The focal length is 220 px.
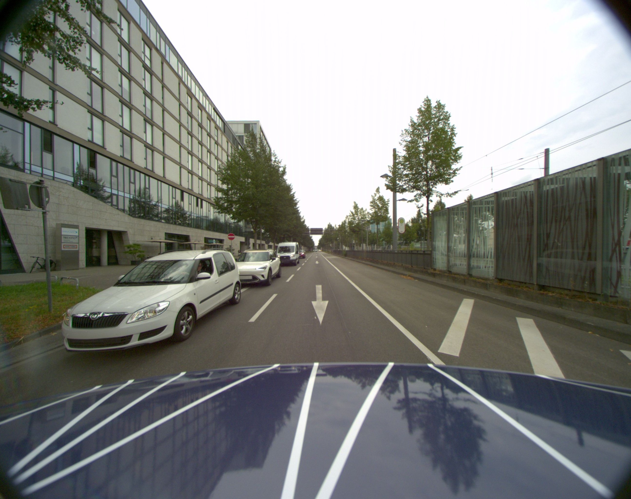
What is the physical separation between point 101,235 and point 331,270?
2151 cm

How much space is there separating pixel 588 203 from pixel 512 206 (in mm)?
1708

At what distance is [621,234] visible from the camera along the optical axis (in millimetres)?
4008

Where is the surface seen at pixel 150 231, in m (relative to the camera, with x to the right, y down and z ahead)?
(-18.90, -2.33, 25.16)

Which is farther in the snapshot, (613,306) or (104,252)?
(104,252)

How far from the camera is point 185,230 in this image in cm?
3196

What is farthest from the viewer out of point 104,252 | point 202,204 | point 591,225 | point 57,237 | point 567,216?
point 202,204

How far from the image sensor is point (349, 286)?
9.76 metres

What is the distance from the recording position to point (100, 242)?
22386 mm

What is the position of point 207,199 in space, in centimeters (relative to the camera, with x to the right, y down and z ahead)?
(-1888, -893, 3810)

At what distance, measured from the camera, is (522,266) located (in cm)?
585

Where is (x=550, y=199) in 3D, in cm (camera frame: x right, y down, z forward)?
(535, -119, 507)

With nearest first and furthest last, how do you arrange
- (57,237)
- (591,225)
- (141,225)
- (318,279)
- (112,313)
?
(112,313), (591,225), (318,279), (57,237), (141,225)

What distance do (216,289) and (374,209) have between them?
18306 millimetres

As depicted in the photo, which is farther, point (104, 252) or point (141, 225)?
point (141, 225)

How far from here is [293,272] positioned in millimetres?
16044

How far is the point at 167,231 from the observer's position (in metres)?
28.1

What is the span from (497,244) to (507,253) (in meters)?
0.33

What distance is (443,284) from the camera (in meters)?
8.66

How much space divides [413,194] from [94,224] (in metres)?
25.1

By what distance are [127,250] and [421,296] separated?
2738 cm

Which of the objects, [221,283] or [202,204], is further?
[202,204]

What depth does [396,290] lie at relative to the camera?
8.47 meters
